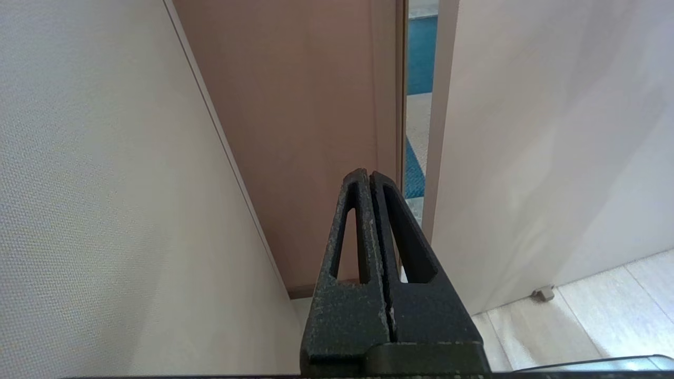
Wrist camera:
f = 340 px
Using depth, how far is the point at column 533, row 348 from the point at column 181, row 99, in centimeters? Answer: 89.5
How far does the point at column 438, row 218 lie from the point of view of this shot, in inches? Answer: 25.1
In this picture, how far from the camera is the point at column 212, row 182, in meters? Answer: 0.503
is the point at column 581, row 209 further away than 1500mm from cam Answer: No.
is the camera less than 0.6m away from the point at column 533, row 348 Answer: No.
